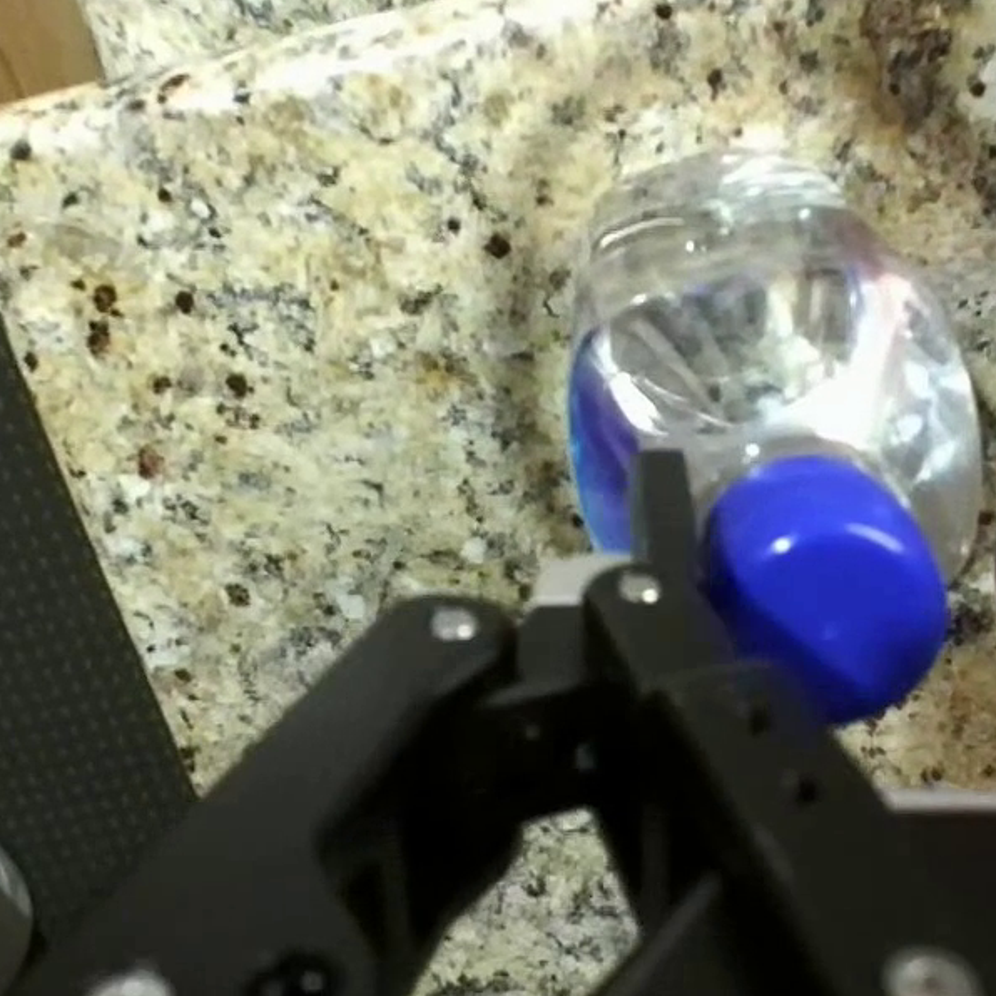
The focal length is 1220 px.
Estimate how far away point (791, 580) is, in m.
0.142
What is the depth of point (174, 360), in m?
0.320
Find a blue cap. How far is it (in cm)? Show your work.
Location: (826, 592)
Edges: (720, 494), (931, 664)
Apparent size = sqrt((931 - 720)^2 + (664 - 494)^2) = 271 px
Real size: about 3.3 cm
Distance = focal length * real size / apparent size = 1220 * 3.3 / 271 = 14.9 cm
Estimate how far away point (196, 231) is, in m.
0.308
